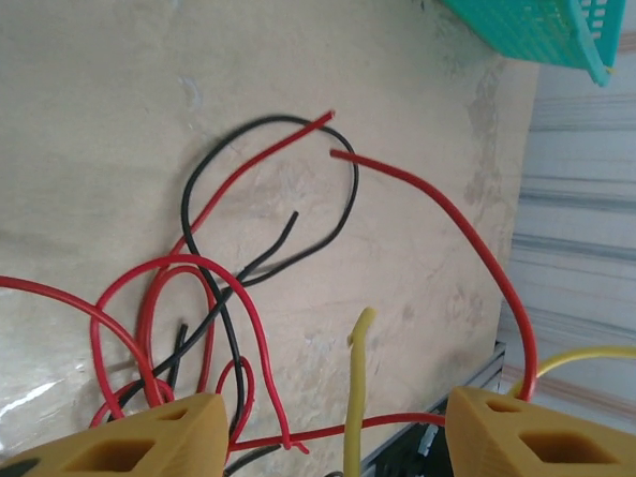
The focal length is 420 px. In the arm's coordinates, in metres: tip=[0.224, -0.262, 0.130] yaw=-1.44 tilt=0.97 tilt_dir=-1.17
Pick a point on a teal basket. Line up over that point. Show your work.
Teal basket: pixel (573, 20)
Spot straight below the gripper: (100, 306)
Error right in the image ≈ 0.256 m
Error up in the image ≈ 0.139 m
Image right, in the arm's axes = (cos(yaw), sin(yaw)) = (cos(-1.44), sin(-1.44)) = (0.130, -0.991)
Image up, in the arm's axes = (-sin(yaw), cos(yaw)) = (0.991, 0.130)
Move = error right × image right + error up × image up = 0.256 × (0.130, -0.991) + 0.139 × (0.991, 0.130) = (0.171, -0.236) m
Goal = tip + move = (0.224, -0.262) + (0.171, -0.236) = (0.395, -0.498) m
Distance to move = √(0.171² + (-0.236)²) = 0.291 m
Lined up before the move (within 0.02 m)? 0.291 ≥ 0.02, so no
